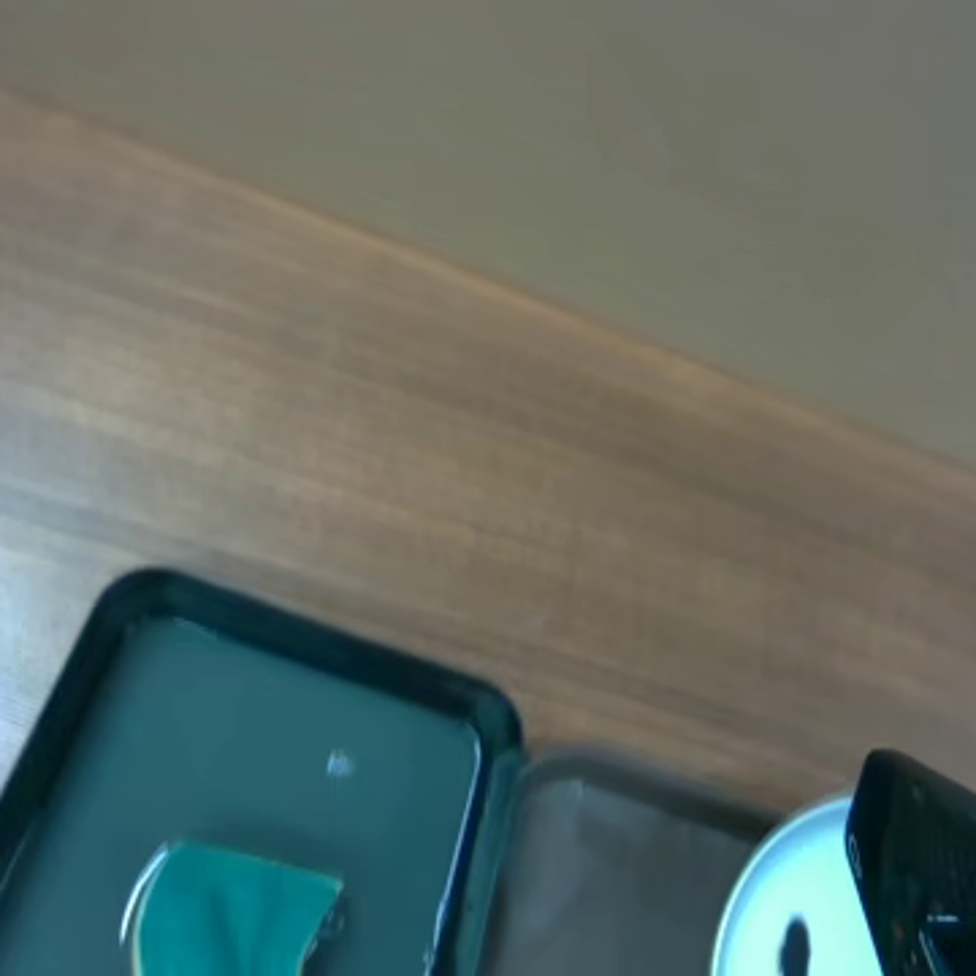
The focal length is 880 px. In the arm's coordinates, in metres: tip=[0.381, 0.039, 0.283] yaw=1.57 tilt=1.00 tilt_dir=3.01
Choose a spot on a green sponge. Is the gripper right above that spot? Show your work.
Green sponge: at (229, 912)
Where the gripper would land: (253, 943)
Error right in the picture ≈ -0.010 m
Error up in the picture ≈ 0.010 m
Picture right, in the arm's axes = (cos(yaw), sin(yaw)) = (cos(1.57), sin(1.57)) = (0.001, 1.000)
Picture up, in the arm's axes = (-sin(yaw), cos(yaw)) = (-1.000, 0.001)
Move = error right × picture right + error up × picture up = -0.010 × (0.001, 1.000) + 0.010 × (-1.000, 0.001) = (-0.010, -0.010) m
Goal = tip + move = (0.381, 0.039) + (-0.010, -0.010) = (0.371, 0.029) m
Length of the move = √((-0.010)² + (-0.010)²) = 0.014 m
Lined up (within 0.02 m)? 0.014 < 0.02, so yes
